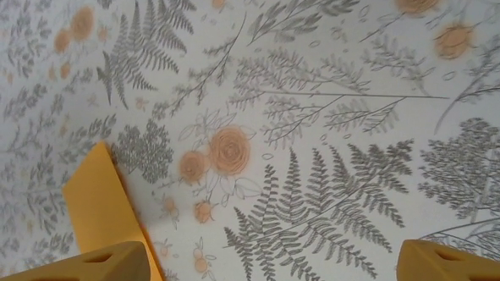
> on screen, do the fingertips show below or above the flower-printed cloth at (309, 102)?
below
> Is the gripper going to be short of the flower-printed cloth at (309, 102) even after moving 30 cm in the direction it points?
no
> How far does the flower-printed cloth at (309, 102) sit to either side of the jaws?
right: 2.6 cm
